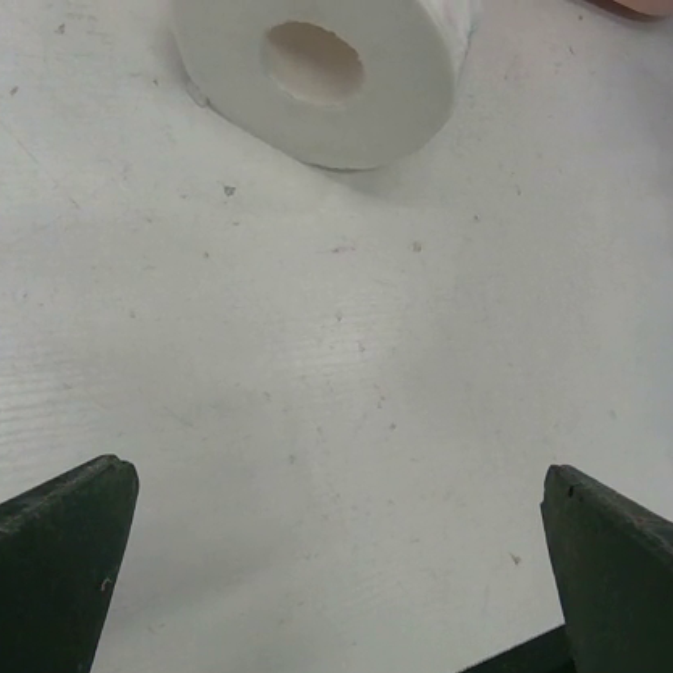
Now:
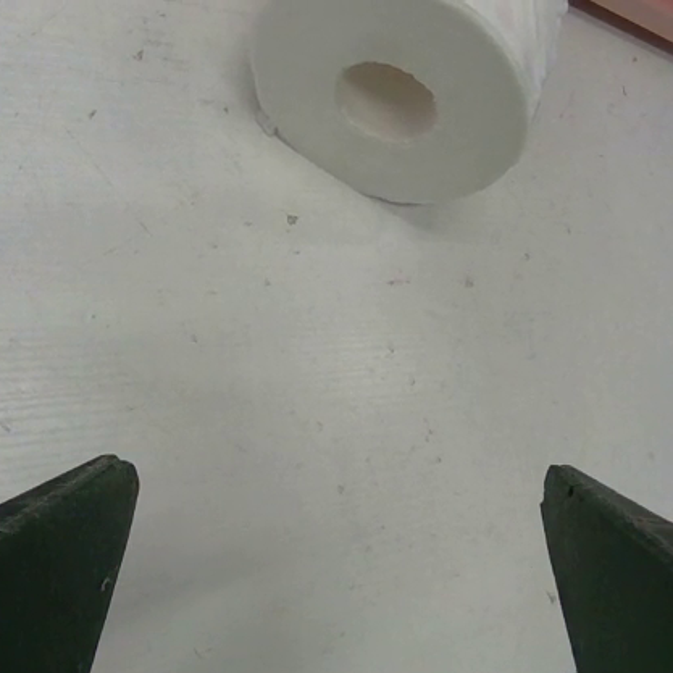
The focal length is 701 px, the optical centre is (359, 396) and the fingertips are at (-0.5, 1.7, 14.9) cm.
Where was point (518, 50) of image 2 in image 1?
[437, 2]
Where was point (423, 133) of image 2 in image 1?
[353, 94]
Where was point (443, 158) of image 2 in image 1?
[376, 120]
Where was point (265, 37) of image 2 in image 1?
[186, 4]
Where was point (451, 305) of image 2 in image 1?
[398, 271]
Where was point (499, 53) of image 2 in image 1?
[416, 5]
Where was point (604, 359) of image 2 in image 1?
[560, 318]
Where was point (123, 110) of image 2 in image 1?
[47, 86]
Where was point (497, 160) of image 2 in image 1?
[430, 118]
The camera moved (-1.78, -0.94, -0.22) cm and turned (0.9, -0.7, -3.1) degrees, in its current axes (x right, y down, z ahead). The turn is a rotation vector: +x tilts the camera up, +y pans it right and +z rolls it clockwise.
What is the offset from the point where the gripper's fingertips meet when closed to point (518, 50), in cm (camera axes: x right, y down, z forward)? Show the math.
Same point in image 1: (437, 2)
Lens distortion: small
Without the rotation = (437, 2) rotated by (-0.9, 0.7, 3.1) degrees = (466, 21)
Shift in x = 466 − 518 = -52 px
Pixels from centre = 466 − 359 = 107 px
Depth = (focal length × move right − pixels from centre × move ahead) / shift = (701 × (-1.78) − 107 × (-0.22)) / (-52) = (-1247.78 − (-23.54)) / (-52) = -1224.24 / (-52) = 23.5 cm
Right of the camera = (x − centre x) × depth / focal length = (518 − 359) × 23.5 / 701 = 5.3 cm
Down from the camera = (y − centre y) × depth / focal length = (50 − 396) × 23.5 / 701 = -11.6 cm
From the fingertips = (right, down, depth) − fingertips = (5.3, -11.6, 23.5) − (-0.5, 1.7, 14.9) = (5.8, -13.3, 8.6) cm
Between the fingers? no
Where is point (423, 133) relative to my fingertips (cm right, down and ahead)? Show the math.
Same point in image 1: (353, 94)
Lens distortion: small
Without the rotation = (353, 94) rotated by (-0.9, 0.7, 3.1) degrees = (378, 107)
Shift in x = 378 − 423 = -45 px
Pixels from centre = 378 − 359 = 19 px
Depth = (focal length × move right − pixels from centre × move ahead) / shift = (701 × (-1.78) − 19 × (-0.22)) / (-45) = (-1247.78 − (-4.18)) / (-45) = -1243.6 / (-45) = 27.6 cm
Right of the camera = (x − centre x) × depth / focal length = (423 − 359) × 27.6 / 701 = 2.5 cm
Down from the camera = (y − centre y) × depth / focal length = (133 − 396) × 27.6 / 701 = -10.4 cm
From the fingertips = (right, down, depth) − fingertips = (2.5, -10.4, 27.6) − (-0.5, 1.7, 14.9) = (3.0, -12.1, 12.7) cm
Between the fingers? no
